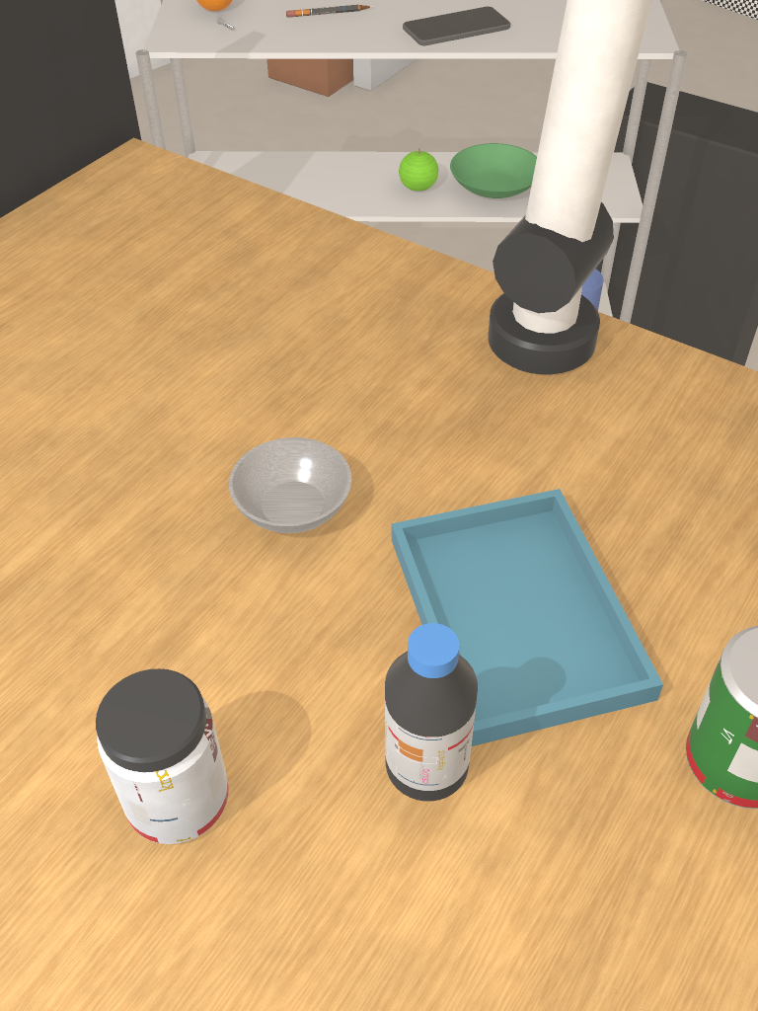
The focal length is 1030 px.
How far is the bowl at [290, 484] from where the picture was taken, in cm?
Answer:
87.6
At what distance from the camera does the jar at [162, 755] appear, in cm?
Answer:
58.9
How far does the camera sit from the tray at [526, 613], in cm?
Answer:
78.4
How far is the bottle at [429, 715] from the tray at [526, 613], in cm?
Answer:
19.6
closer one? pixel [204, 822] / pixel [587, 309]
Answer:
pixel [204, 822]
how far is the bowl at [290, 484] from the jar at [162, 755] in real life
Report lengths in cm.
Answer:
33.2
Guess how far pixel [202, 30] is from the lens. Report lengths in cm.
Answer:
157.2
Please estimate how far pixel [268, 721] lies from pixel [410, 264]. Report lengths in cm.
Answer:
56.1
